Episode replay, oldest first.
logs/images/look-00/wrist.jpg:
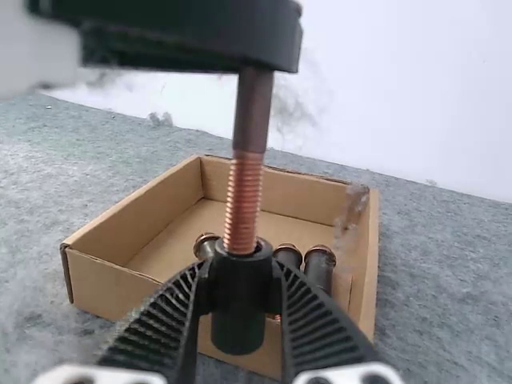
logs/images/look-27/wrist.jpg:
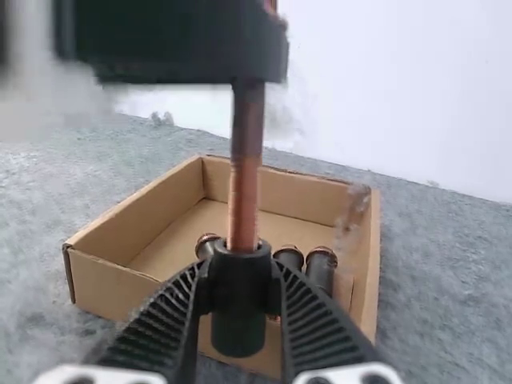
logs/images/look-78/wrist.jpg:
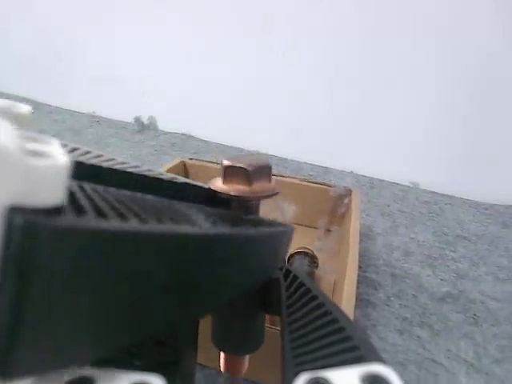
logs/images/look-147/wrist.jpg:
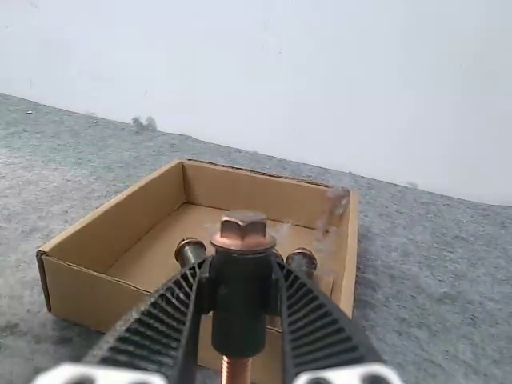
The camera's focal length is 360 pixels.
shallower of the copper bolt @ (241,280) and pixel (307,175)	The copper bolt @ (241,280).
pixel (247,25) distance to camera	17.4 in.
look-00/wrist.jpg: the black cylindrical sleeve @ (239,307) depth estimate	4.5 in.
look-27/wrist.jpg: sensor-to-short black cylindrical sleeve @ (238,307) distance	4.4 in.
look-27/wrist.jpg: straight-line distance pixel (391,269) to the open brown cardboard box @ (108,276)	8.4 in.
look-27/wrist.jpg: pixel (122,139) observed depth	19.2 in.
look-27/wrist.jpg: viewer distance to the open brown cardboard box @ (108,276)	8.1 in.
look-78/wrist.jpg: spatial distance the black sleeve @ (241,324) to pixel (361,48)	15.0 in.
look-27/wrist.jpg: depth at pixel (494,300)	10.9 in.
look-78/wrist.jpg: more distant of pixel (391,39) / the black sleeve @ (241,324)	Pixel (391,39).
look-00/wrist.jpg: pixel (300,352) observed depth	3.2 in.
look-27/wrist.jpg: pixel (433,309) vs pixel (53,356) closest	Pixel (53,356).
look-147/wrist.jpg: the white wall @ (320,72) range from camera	17.4 in.
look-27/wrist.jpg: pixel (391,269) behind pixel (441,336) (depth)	2.2 in.
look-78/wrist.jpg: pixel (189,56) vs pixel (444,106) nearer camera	Pixel (444,106).
